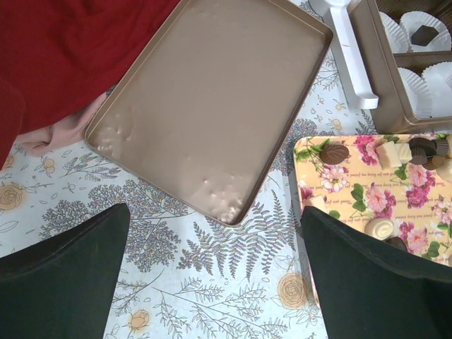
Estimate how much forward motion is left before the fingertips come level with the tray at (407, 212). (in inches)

Estimated 5.3 inches.

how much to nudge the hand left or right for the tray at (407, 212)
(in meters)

Estimate: 0.250 meters right.

